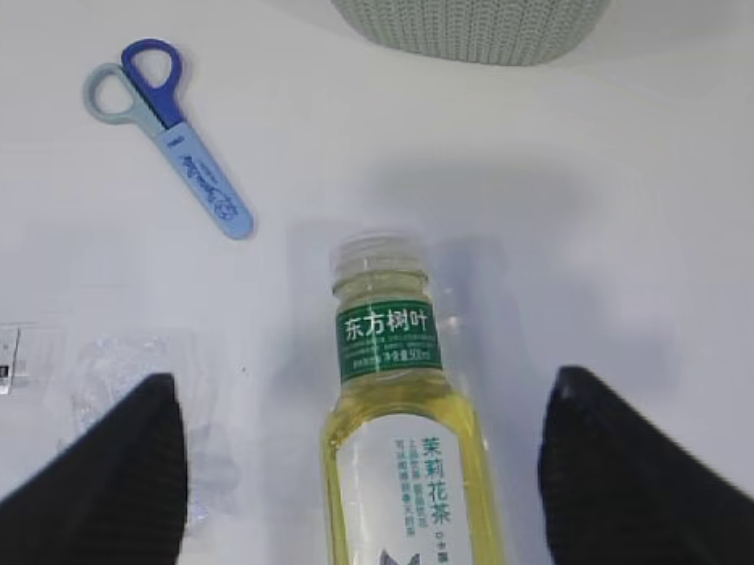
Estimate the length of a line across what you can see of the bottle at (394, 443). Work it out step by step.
Physical size: about 5.8 cm
Opposite edges: (321, 451), (481, 435)
Apparent size = sqrt((481 - 321)^2 + (451 - 435)^2) = 161 px
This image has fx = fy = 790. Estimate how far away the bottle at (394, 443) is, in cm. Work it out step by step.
Distance from the camera = focal length * physical size / apparent size = 790 * 5.8 / 161 = 28.5 cm
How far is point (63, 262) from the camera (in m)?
0.379
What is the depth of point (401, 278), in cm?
31.2
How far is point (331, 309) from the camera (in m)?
0.359
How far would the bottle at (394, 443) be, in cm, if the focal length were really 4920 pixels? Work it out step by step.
Distance from the camera = focal length * physical size / apparent size = 4920 * 5.8 / 161 = 177.2 cm
